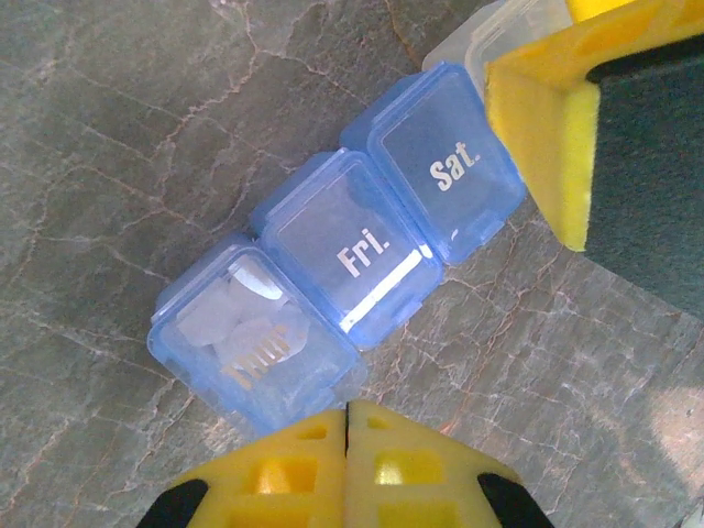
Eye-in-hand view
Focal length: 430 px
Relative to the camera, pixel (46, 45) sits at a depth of 3 inches.
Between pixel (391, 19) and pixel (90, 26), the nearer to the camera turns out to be pixel (90, 26).
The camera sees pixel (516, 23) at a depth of 4 inches.
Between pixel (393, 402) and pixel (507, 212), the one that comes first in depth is pixel (507, 212).
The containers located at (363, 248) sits 4 inches from the camera.
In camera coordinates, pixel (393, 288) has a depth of 4 inches.
